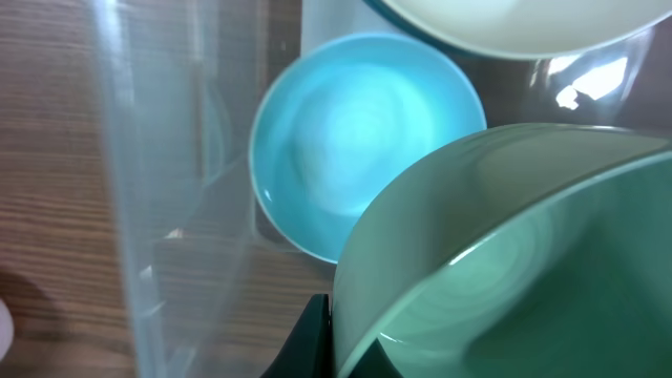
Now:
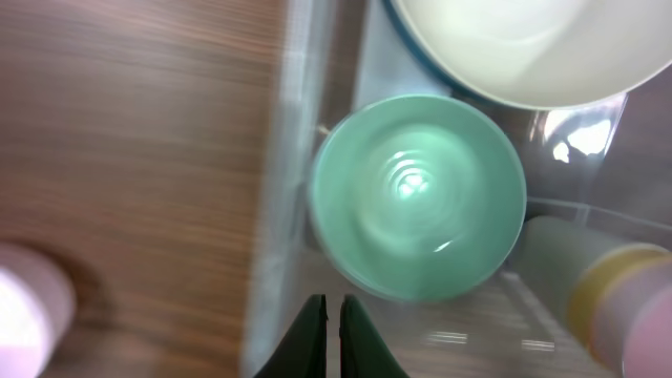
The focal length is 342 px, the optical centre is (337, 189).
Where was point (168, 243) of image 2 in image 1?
[106, 246]
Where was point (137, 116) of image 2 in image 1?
[33, 101]
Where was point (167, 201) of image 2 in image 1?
[94, 200]
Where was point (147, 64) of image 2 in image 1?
[29, 33]
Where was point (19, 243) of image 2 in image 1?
out of view
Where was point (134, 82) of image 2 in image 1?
[19, 58]
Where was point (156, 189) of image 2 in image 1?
[79, 187]
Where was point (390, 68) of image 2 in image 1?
[341, 14]
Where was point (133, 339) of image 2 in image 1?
[91, 348]
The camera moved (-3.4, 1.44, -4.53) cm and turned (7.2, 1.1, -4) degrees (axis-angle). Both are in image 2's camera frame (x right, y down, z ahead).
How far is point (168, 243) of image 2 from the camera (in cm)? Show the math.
Match in image 1: (106, 246)
Lens distortion: small
Without the rotation = (106, 246) rotated by (-7.2, -1.1, 4) degrees = (85, 275)
Parallax in x = 85 − 168 = -83 px
Pixels from centre = 85 − 337 = -252 px
Depth = (focal length × move right − pixels from centre × move ahead) / parallax = (342 × (-3.4) − (-252) × (-4.53)) / (-83) = (-1162.8 − 1141.56) / (-83) = -2304.36 / (-83) = 27.8 cm
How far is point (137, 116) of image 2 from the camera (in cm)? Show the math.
Match in image 1: (33, 101)
Lens distortion: small
Without the rotation = (33, 101) rotated by (-7.2, -1.1, 4) degrees = (35, 124)
Parallax in x = 35 − 137 = -102 px
Pixels from centre = 35 − 337 = -302 px
Depth = (focal length × move right − pixels from centre × move ahead) / parallax = (342 × (-3.4) − (-302) × (-4.53)) / (-102) = (-1162.8 − 1368.06) / (-102) = -2530.86 / (-102) = 24.8 cm
